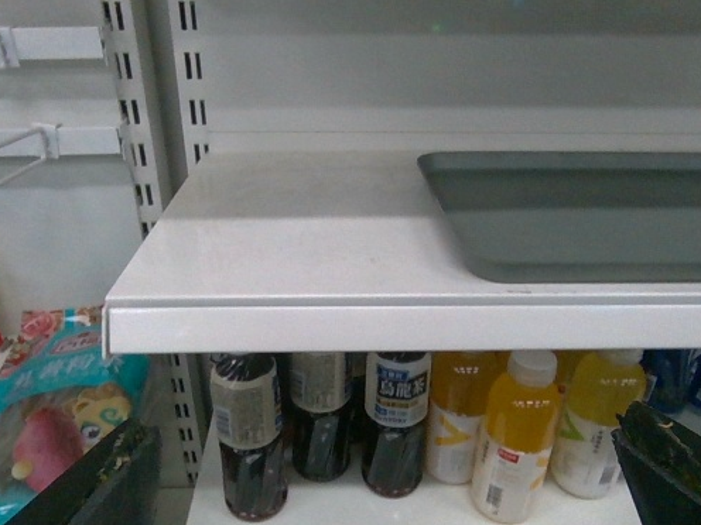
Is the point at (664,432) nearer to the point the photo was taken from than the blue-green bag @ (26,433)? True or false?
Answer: true
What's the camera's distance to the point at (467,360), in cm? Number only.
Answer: 54.4
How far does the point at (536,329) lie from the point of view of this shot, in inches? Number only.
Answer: 14.3
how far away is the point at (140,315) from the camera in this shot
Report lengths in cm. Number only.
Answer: 35.2
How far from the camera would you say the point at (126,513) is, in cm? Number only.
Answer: 8.6
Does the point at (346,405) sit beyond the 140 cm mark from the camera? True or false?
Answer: false
